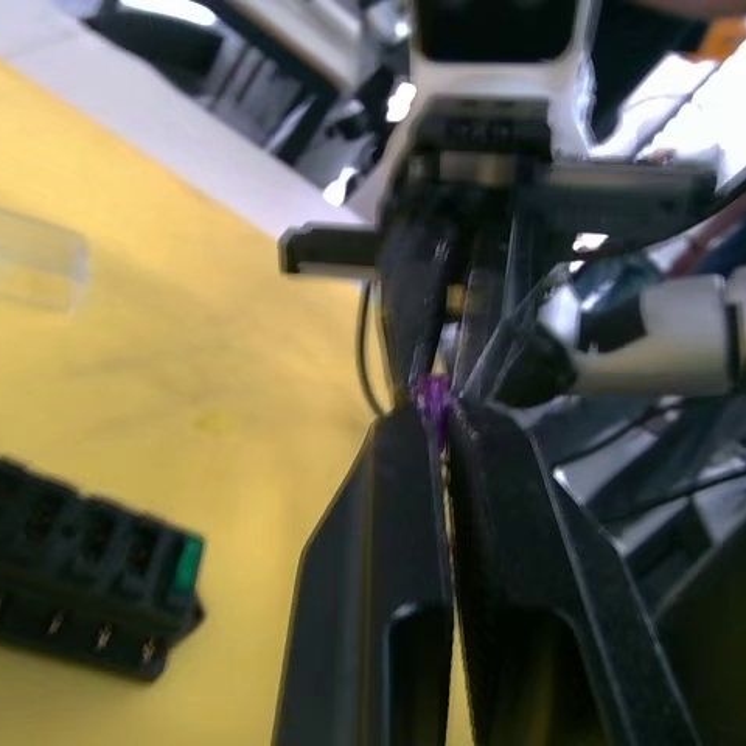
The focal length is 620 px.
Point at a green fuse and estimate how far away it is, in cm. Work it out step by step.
Location: (185, 574)
Endpoints: (181, 593), (194, 538)
Size in pixels = sqrt((194 - 181)^2 + (593 - 538)^2) = 57 px
Real size: about 2.0 cm
Depth = focal length * real size / size in pixels = 620 * 2.0 / 57 = 21.8 cm
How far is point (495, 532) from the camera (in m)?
0.063
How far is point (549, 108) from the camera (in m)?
0.165
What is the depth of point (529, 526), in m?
0.064
